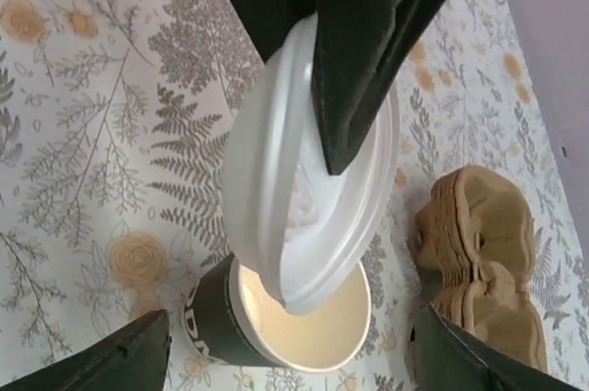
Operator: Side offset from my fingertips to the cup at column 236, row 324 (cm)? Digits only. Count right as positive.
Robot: -2.9
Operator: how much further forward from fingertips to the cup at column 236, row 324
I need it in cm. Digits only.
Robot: 6.6
